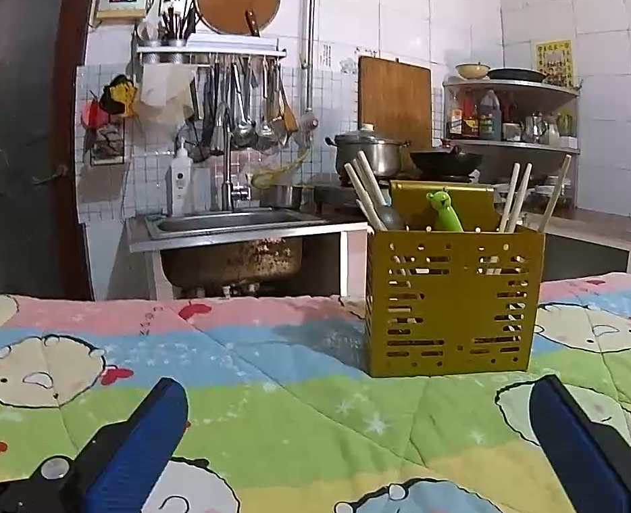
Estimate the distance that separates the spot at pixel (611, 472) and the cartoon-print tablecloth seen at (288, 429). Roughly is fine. ~24 cm
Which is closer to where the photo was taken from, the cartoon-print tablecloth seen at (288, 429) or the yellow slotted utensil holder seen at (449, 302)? The cartoon-print tablecloth, I think.
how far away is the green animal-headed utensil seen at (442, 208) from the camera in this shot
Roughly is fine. 38 cm, roughly.
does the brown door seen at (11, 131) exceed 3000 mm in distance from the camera no
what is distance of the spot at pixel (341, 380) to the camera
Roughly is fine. I'd estimate 34 cm.
